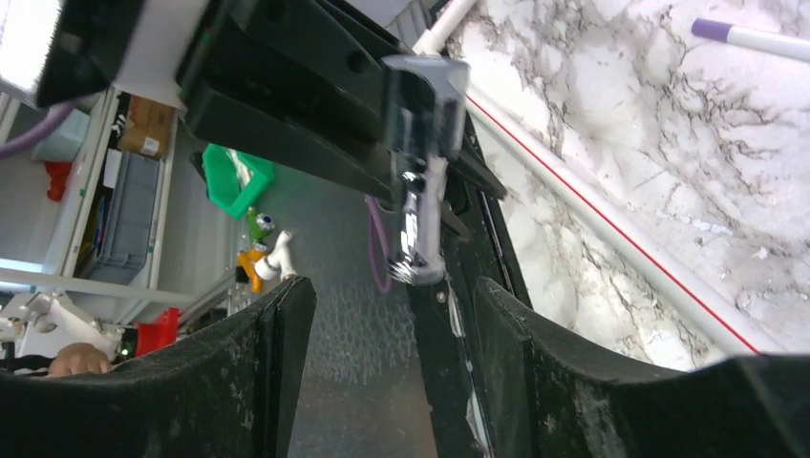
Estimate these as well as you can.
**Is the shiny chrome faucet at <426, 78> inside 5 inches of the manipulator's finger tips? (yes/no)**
Yes

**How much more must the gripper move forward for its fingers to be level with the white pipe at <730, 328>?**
1.6 inches

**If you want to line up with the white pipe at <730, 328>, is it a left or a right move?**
Right

